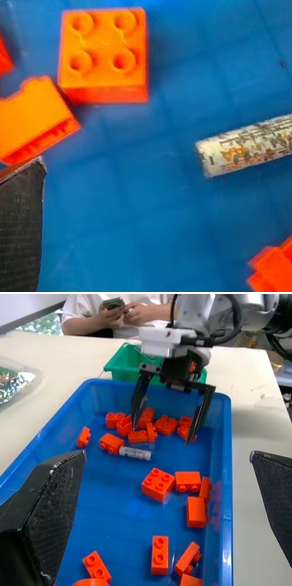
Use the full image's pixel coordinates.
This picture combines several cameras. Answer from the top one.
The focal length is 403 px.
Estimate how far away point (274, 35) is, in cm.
16.2
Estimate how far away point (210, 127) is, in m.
0.15
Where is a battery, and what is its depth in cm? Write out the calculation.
Position in the image: (260, 140)
Endpoints: (258, 122), (270, 161)
Apparent size = √((270 − 258)² + (161 − 122)²) = 41 px
Actual size ≈ 1.4 cm
Distance from the camera = focal length × actual size / apparent size = 403 × 1.4 / 41 = 13.8 cm
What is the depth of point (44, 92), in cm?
14.8
